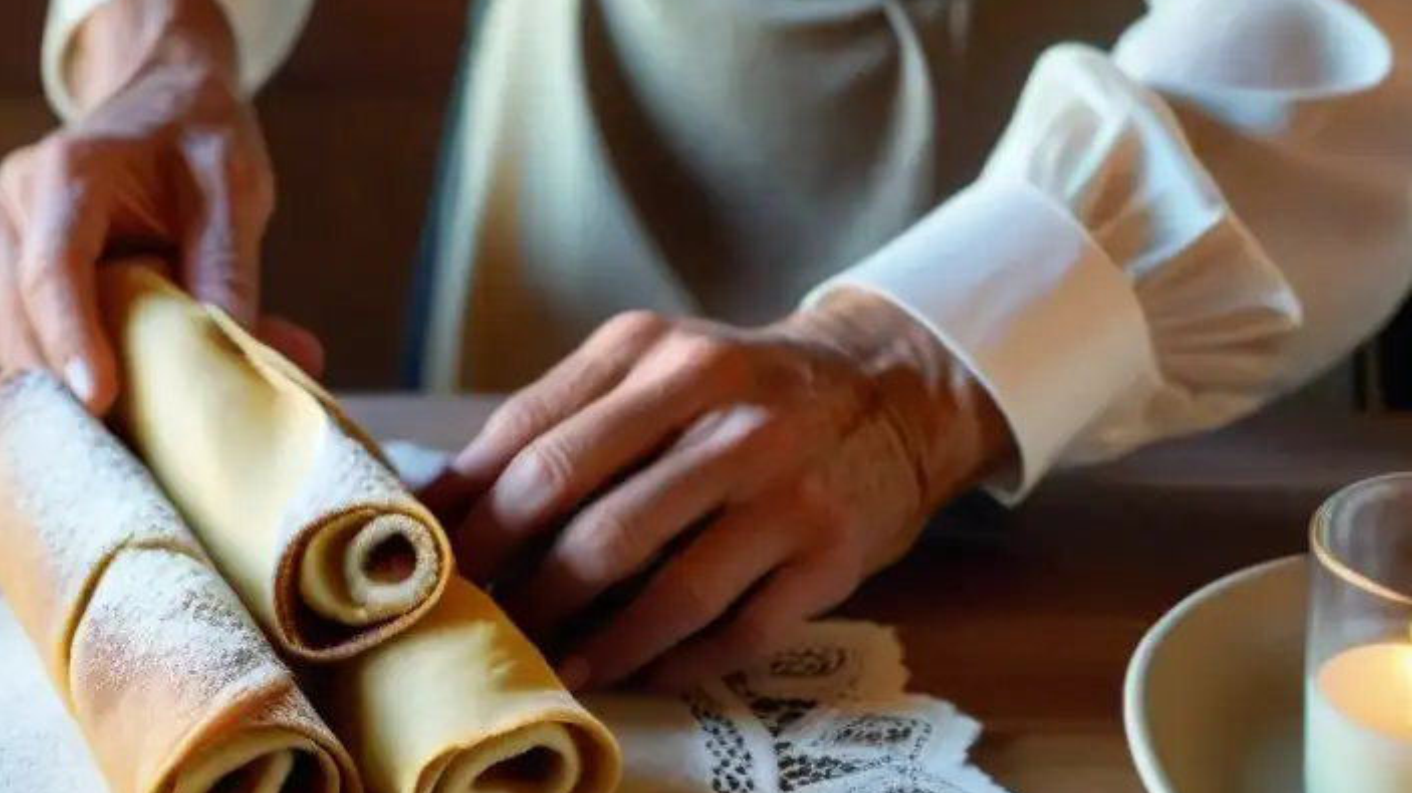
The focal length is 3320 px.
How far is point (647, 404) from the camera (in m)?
0.929
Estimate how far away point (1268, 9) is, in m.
0.991
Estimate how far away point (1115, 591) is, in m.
0.993
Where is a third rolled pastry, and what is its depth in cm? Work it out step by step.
Pixel: (272, 474)
Edge pixels: (103, 276), (402, 631)
Size in the image = √((402 - 103)² + (631 - 276)²) = 464 px
True size ≈ 12.6 cm
Depth = focal length · true size / size in the image = 3320 · 12.6 / 464 = 90.2 cm
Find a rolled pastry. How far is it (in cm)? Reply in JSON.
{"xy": [143, 645], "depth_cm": 84.6}
